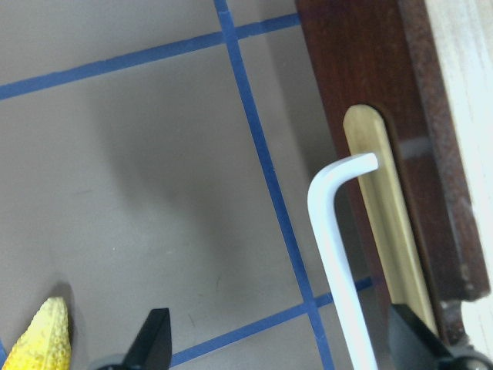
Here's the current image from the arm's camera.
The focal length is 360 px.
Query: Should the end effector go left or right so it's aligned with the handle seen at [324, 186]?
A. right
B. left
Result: A.
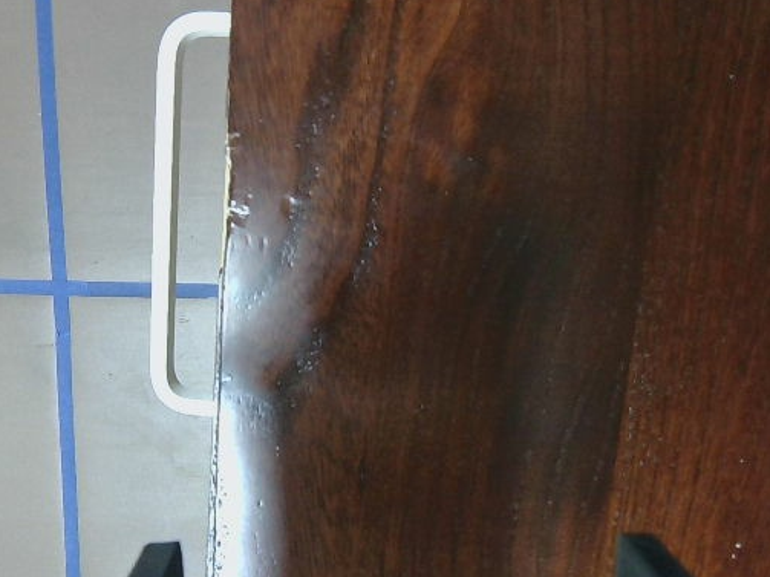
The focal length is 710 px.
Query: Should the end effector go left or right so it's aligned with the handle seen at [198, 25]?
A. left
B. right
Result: A.
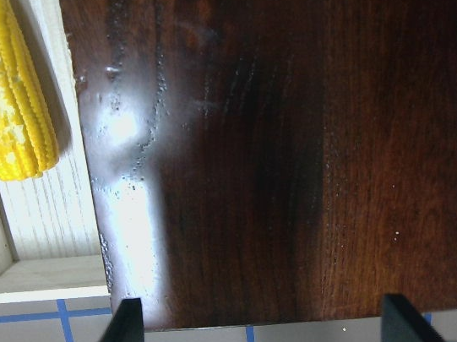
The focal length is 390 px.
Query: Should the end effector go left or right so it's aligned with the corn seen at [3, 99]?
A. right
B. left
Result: B.
